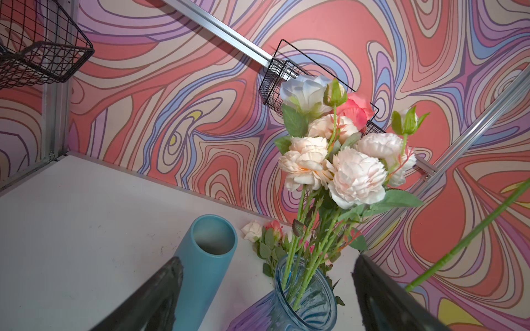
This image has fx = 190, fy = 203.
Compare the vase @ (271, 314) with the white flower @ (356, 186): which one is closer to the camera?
the white flower
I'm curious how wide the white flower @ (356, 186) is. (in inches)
2.0 in
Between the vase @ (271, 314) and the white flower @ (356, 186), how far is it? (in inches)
8.6 in
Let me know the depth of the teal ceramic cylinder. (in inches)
11.9 in
